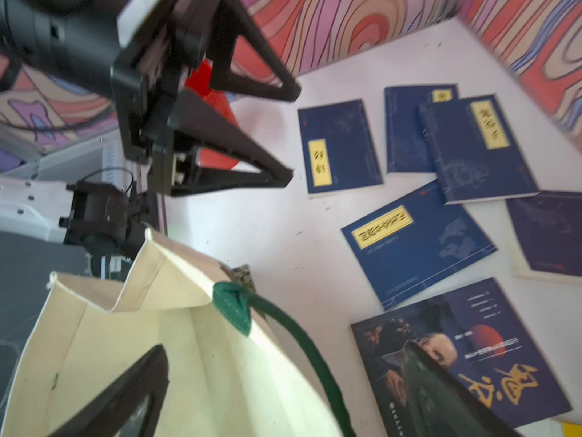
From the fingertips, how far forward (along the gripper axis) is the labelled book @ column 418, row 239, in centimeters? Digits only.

27.8

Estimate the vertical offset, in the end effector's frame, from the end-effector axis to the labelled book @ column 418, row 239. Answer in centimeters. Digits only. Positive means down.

11.6

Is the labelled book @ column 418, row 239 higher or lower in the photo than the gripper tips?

Higher

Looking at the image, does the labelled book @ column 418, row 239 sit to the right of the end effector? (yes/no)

Yes

